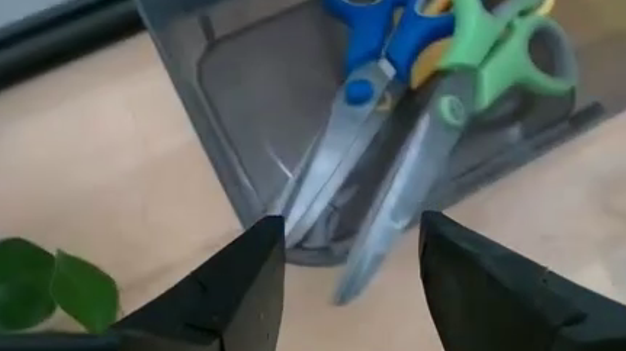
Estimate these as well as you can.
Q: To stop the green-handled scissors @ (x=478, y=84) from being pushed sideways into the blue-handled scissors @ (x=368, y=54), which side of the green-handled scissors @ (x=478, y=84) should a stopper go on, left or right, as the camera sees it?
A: left
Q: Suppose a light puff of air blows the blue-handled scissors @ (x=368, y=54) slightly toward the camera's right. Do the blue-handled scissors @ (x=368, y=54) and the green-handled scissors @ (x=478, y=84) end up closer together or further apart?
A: closer together
